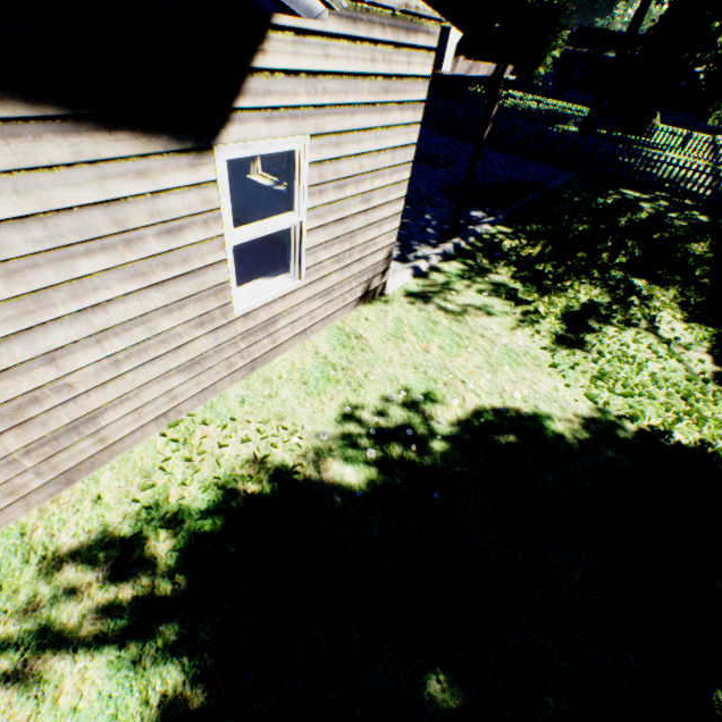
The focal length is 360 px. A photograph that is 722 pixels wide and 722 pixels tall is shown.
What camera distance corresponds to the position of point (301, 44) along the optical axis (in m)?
2.92

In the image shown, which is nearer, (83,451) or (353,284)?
(83,451)

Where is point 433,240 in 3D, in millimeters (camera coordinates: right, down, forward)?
(1661, -2782, 8395)

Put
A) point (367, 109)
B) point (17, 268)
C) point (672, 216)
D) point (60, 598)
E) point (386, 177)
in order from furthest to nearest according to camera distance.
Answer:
1. point (672, 216)
2. point (386, 177)
3. point (367, 109)
4. point (60, 598)
5. point (17, 268)

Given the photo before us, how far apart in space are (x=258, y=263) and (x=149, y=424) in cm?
378

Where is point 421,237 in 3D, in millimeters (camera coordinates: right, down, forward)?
(1401, -2837, 8403)

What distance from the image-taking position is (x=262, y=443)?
3.88 meters

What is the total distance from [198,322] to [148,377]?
2.19 feet

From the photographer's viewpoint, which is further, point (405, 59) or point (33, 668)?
point (405, 59)

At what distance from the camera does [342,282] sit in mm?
5176

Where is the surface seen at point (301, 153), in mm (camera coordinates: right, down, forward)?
(-566, -1960, 3451)

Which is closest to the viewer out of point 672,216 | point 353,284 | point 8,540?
point 8,540

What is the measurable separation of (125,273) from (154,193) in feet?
2.04

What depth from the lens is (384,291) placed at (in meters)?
6.41

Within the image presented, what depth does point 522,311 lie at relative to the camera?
6.54 m

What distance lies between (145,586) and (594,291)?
8721mm

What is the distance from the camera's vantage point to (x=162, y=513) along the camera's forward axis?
3226 mm

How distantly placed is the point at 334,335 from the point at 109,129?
351 centimetres

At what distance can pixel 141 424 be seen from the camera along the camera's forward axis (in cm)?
356

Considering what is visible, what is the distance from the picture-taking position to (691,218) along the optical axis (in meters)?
12.8

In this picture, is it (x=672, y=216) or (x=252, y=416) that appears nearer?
(x=252, y=416)

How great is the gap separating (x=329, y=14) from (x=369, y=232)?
238 cm

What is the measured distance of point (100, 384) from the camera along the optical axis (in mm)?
3006
